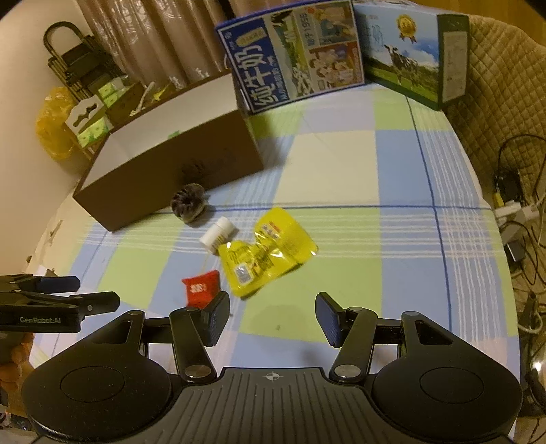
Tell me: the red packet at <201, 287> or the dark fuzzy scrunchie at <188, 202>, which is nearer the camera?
the red packet

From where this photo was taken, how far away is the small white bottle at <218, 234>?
33.1 centimetres

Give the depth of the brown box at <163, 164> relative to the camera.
35.9 centimetres

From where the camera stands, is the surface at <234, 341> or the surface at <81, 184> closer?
the surface at <234, 341>

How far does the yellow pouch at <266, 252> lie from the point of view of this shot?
29.9 centimetres

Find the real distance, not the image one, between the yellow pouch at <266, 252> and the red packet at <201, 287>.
8.6 centimetres

